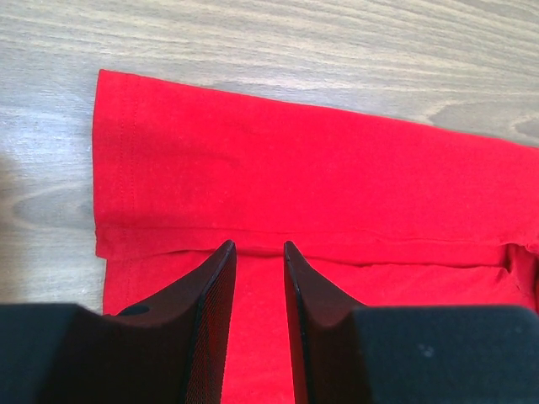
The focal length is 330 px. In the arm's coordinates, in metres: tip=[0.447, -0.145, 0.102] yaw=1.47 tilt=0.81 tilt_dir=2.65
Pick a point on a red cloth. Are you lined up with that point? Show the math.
Red cloth: pixel (413, 214)
Spot straight below the gripper: (219, 218)
Error right in the picture: about 0.165 m
Error up in the picture: about -0.007 m
Picture right, in the arm's axes = (cos(yaw), sin(yaw)) = (cos(1.47), sin(1.47)) = (0.101, 0.995)
Picture up, in the arm's axes = (-sin(yaw), cos(yaw)) = (-0.995, 0.101)
Move = error right * picture right + error up * picture up = 0.165 * (0.101, 0.995) + (-0.007) * (-0.995, 0.101) = (0.024, 0.163) m
Target = tip + move = (0.447, -0.145) + (0.024, 0.163) = (0.471, 0.018) m
Distance to move = sqrt(0.024^2 + 0.163^2) = 0.165 m
Lined up (within 0.02 m)? 0.165 >= 0.02, so no
